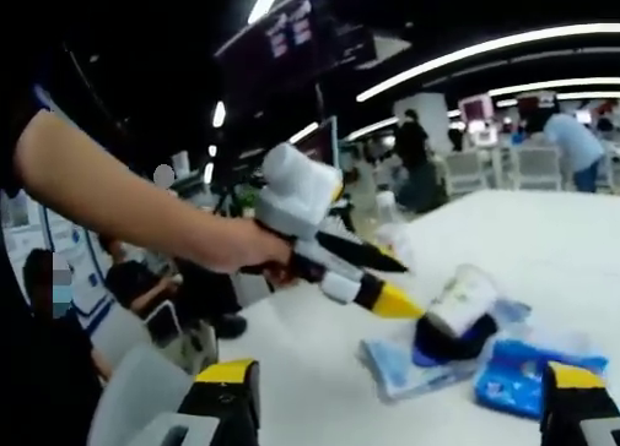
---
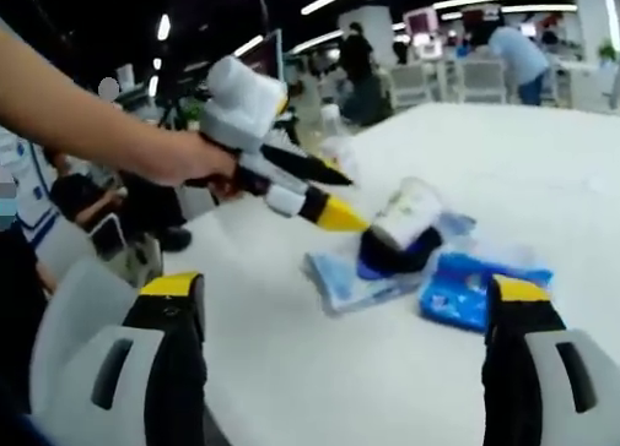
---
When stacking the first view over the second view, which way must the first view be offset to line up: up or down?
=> up
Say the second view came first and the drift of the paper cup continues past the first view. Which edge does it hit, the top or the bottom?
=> the bottom
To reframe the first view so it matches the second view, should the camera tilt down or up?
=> down
